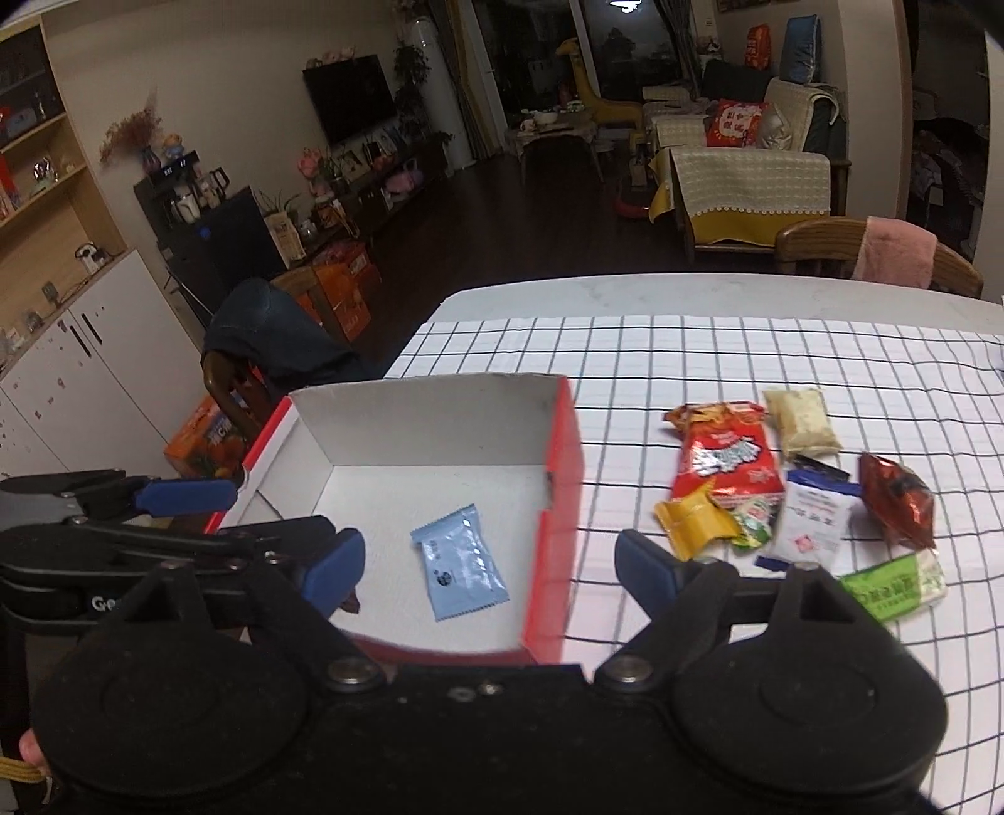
Input: Exceeds 0.1 m in width: the light blue snack packet seen at 462,575?
Output: nope
Input: the depth at the light blue snack packet seen at 462,575 in m? Tell me briefly.
Output: 0.361 m.
